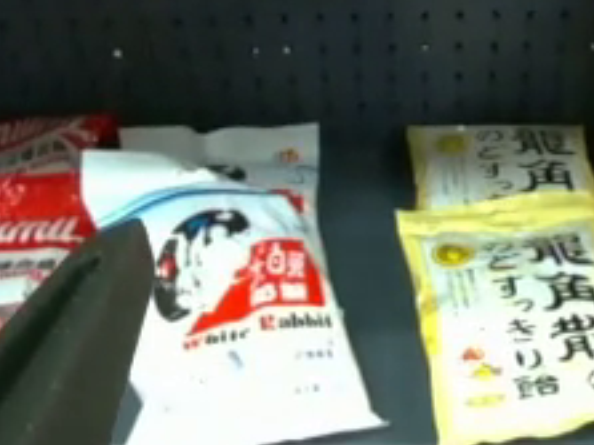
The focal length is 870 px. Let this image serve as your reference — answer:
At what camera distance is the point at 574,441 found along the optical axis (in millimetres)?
424

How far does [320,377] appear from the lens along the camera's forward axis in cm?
44.4

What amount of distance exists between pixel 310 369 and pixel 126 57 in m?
0.278

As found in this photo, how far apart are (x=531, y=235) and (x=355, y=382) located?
151mm

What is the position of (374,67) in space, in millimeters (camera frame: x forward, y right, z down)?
(602, 55, -103)

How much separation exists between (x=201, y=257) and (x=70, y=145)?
0.180 meters

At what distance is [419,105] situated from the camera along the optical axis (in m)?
0.618

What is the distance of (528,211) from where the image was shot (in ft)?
1.767

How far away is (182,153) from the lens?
0.594 meters

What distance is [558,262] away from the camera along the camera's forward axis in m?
0.497

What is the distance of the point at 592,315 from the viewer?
0.466 meters

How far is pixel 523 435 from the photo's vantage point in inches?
16.49

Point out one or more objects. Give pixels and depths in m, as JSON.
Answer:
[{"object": "yellow candy bag", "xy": [544, 321], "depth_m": 0.466}]

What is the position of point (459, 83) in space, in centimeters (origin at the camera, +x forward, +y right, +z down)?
(60.4, 11.4, -9.5)

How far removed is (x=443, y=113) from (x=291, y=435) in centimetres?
28.3
